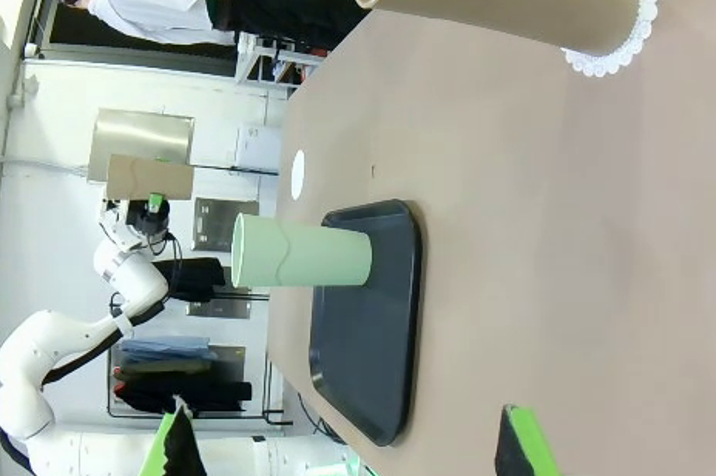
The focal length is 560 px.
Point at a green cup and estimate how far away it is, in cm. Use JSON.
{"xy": [276, 253], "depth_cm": 62.0}
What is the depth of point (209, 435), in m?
4.272
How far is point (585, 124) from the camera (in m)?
0.330
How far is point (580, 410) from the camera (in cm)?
31.9
